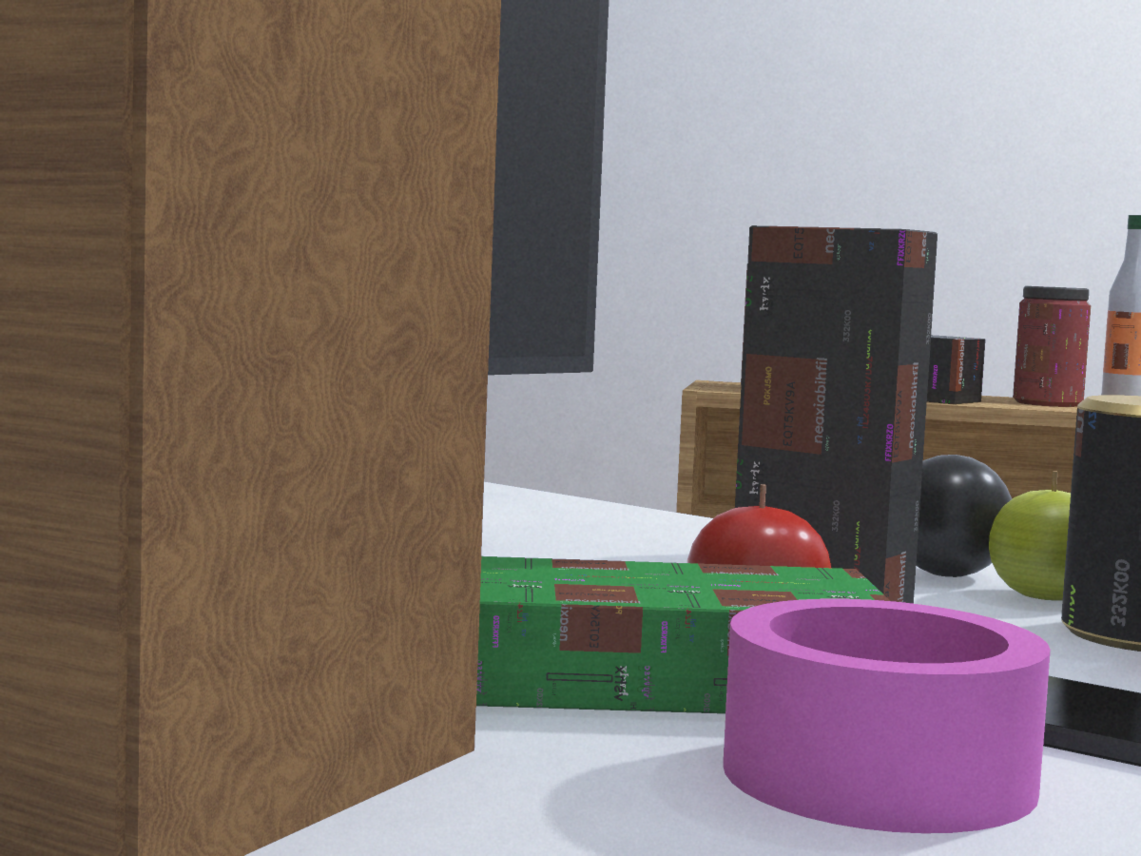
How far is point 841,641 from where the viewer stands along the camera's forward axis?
544mm

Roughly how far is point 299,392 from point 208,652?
7.4cm

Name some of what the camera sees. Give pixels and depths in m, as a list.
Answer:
- box (840, 389): 0.742 m

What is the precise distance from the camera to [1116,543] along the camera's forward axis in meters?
0.70

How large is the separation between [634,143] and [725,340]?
1.465 ft

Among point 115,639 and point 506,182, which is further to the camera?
point 506,182

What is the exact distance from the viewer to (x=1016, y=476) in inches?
78.21

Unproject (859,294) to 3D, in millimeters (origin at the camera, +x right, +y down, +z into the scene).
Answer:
(135, -63, 733)

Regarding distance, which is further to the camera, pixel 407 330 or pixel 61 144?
pixel 407 330

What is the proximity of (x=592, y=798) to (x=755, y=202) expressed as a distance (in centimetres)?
280.0

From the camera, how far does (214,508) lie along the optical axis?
401 mm

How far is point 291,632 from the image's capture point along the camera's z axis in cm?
43.2

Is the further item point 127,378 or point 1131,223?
point 1131,223

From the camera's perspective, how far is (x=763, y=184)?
10.459ft

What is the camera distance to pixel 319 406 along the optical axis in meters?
0.43

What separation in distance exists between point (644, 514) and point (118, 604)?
66.6 cm

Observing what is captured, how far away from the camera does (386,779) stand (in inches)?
18.83

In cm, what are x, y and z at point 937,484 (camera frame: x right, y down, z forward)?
(19.5, 3.0, 83.0)
